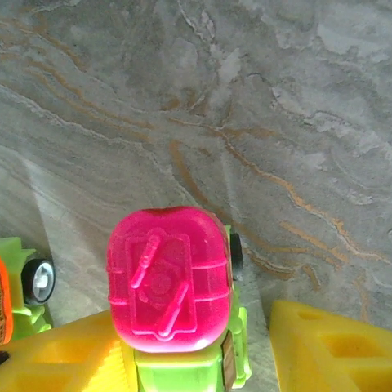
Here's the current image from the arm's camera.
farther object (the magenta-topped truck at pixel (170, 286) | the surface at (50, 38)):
The surface at (50, 38).
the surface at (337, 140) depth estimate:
3.5 inches.
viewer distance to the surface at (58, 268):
3.9 inches.
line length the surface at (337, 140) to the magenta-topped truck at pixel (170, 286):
2.5 inches.
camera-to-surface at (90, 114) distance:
3.7 inches.
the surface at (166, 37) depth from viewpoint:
3.6 inches.
